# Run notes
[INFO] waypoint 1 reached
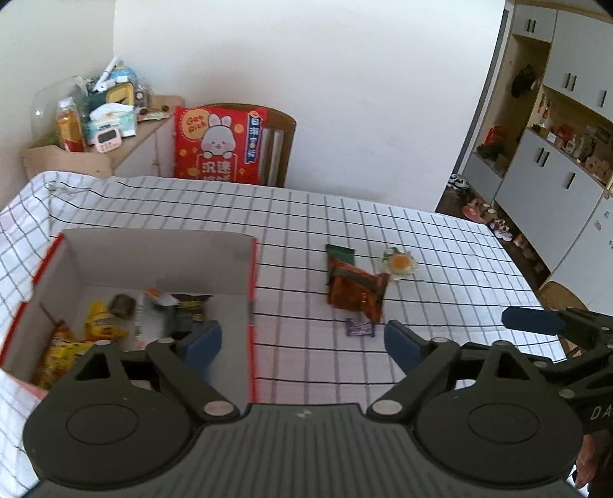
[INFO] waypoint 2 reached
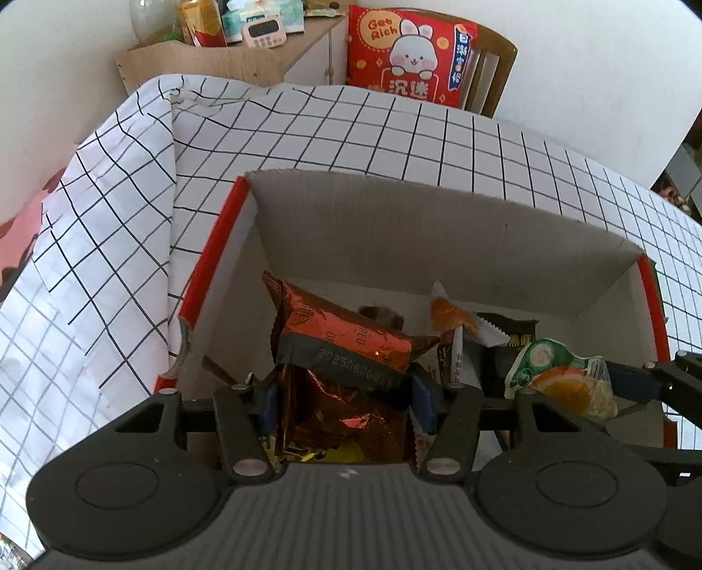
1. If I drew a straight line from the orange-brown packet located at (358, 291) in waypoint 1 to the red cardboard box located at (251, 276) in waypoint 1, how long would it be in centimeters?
Roughly 15.8 centimetres.
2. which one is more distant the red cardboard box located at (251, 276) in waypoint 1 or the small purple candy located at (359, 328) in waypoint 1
The small purple candy.
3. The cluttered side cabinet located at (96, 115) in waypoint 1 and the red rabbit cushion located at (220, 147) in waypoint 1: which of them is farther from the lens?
The red rabbit cushion.
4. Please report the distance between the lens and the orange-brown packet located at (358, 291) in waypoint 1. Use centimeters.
Roughly 37.8 centimetres.
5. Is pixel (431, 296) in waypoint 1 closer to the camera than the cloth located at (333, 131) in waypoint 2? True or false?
False.
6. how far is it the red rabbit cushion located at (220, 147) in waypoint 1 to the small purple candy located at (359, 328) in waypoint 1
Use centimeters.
Roughly 86.7 centimetres.
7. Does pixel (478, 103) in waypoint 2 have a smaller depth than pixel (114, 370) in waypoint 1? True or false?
False.
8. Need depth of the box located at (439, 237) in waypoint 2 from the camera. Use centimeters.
Roughly 19.8 centimetres.
